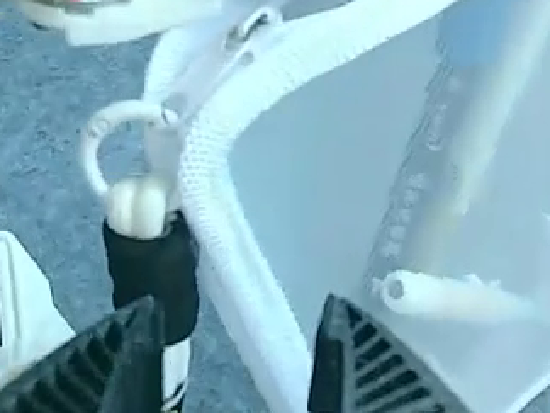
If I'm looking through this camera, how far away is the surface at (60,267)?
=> Roughly 35 cm.
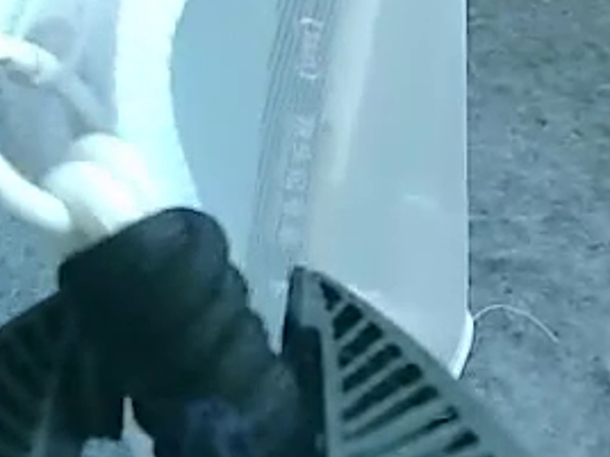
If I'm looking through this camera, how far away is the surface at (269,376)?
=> Roughly 11 cm.
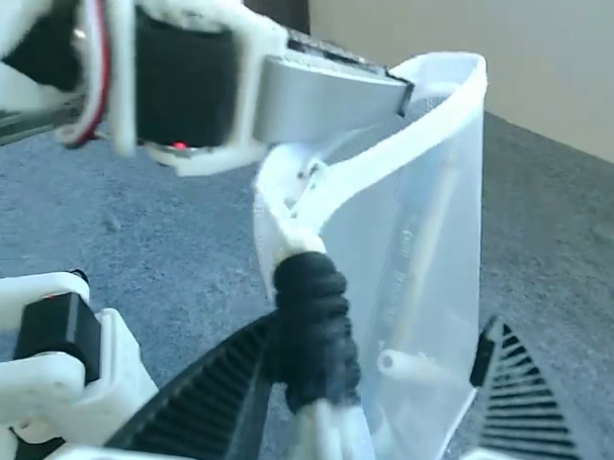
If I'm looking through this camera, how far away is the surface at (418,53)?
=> Roughly 64 cm.
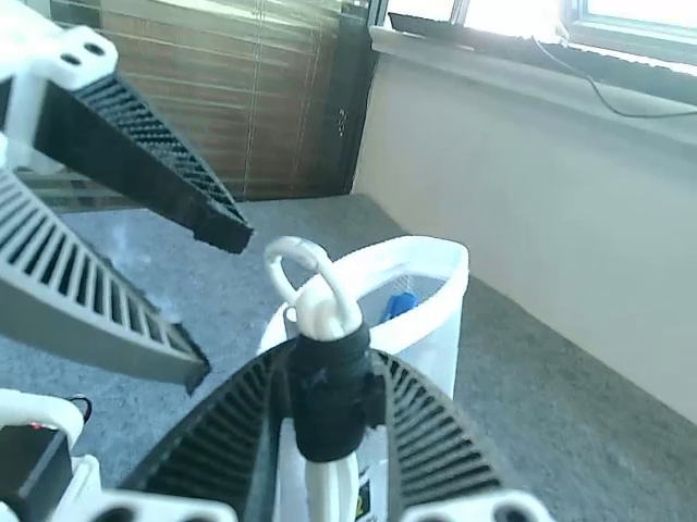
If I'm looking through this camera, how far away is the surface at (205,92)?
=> Roughly 72 cm.
